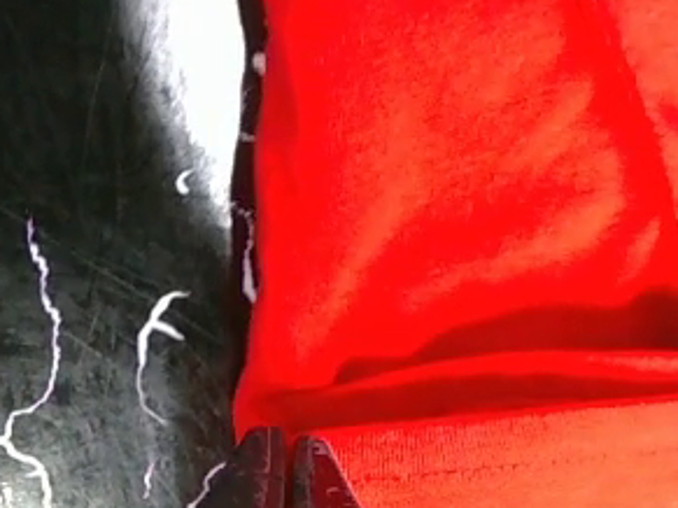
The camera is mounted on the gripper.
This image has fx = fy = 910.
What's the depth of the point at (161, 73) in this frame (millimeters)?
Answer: Somewhere near 124 mm.
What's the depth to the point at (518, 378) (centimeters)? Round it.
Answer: Estimated at 15 cm.
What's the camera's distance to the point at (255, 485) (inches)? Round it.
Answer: The point at (255, 485) sits about 5 in away.
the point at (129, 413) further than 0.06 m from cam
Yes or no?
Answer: yes
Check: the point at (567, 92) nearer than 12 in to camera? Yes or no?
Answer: yes
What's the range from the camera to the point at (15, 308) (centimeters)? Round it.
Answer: Maybe 14 cm.
